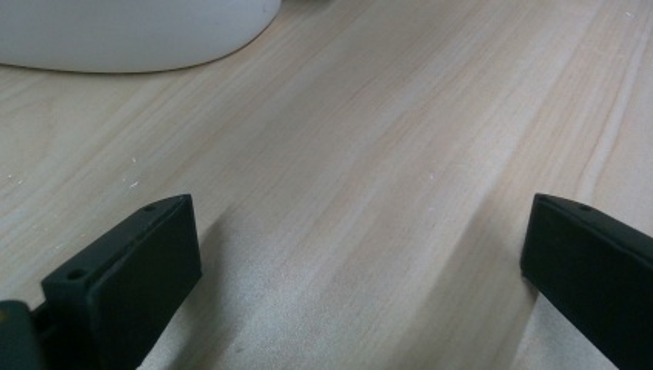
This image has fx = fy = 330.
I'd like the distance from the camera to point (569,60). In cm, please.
It's roughly 13.4 cm from the lens.
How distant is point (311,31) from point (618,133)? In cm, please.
roughly 12.2 cm
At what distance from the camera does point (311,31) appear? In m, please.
Depth: 0.142 m.
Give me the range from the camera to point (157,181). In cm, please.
The depth is 10.8 cm.
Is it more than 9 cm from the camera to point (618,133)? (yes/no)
Yes.
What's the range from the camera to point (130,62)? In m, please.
Looks like 0.122 m.
